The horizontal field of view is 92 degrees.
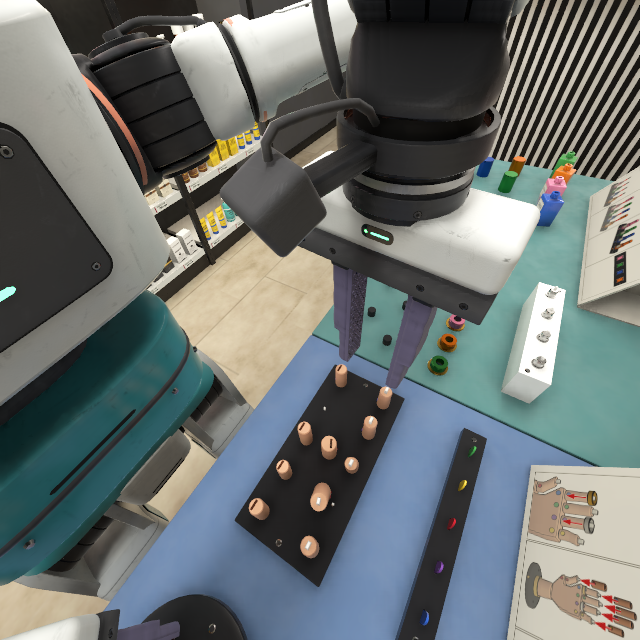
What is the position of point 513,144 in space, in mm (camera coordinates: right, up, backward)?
(1183, 1073, -1892)

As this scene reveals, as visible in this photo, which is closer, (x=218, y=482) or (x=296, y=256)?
(x=218, y=482)

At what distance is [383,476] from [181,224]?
2.119 meters

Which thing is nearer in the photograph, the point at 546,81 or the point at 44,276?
the point at 44,276

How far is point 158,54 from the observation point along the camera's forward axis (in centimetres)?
24.4

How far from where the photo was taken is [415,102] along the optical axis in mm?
110

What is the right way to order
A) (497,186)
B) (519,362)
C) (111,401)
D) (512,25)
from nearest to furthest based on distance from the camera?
(111,401)
(519,362)
(497,186)
(512,25)

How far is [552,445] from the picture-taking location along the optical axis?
1.379 ft

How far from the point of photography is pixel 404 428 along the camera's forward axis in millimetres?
441

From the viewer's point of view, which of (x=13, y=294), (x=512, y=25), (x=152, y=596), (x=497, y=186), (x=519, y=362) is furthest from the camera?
(x=512, y=25)

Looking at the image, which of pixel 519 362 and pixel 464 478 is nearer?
pixel 464 478

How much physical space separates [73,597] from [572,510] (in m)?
1.422

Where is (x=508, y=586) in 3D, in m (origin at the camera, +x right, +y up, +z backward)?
(0.201, -0.285, -0.331)

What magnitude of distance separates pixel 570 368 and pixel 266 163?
583 mm

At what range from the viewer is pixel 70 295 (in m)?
0.196

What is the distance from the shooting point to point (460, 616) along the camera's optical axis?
0.318 meters

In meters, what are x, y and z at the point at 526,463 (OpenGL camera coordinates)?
(0.271, -0.188, -0.405)

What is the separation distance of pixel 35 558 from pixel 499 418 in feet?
1.763

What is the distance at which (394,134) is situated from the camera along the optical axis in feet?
0.397

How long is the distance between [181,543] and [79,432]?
0.689ft

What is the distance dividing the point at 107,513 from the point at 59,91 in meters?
0.551

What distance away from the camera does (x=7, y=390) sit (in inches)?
7.39

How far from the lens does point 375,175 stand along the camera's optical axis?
5.31 inches
